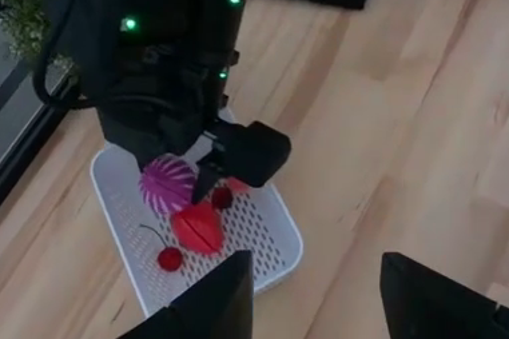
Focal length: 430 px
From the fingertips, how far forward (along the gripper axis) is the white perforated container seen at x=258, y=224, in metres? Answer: 0.328
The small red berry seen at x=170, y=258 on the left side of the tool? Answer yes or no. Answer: yes
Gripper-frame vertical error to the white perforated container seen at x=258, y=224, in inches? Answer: down 5.0
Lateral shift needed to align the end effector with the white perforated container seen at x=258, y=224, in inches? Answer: left 1.3
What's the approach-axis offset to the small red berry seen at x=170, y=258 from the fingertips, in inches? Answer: 11.8
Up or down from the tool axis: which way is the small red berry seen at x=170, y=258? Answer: down
